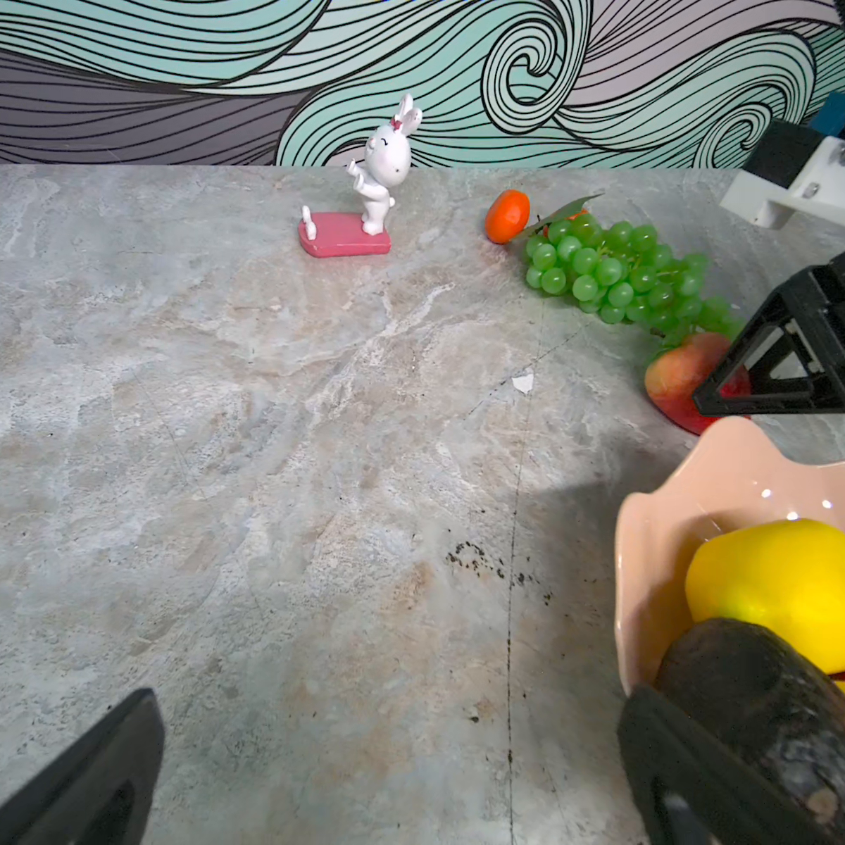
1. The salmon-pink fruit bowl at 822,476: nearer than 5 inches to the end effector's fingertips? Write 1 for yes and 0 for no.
0
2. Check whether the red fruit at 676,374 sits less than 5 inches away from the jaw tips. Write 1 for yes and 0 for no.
0
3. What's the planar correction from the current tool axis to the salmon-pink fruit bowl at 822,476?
right: 9.1 inches, then down: 1.7 inches
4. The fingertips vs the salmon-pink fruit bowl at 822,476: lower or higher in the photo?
lower
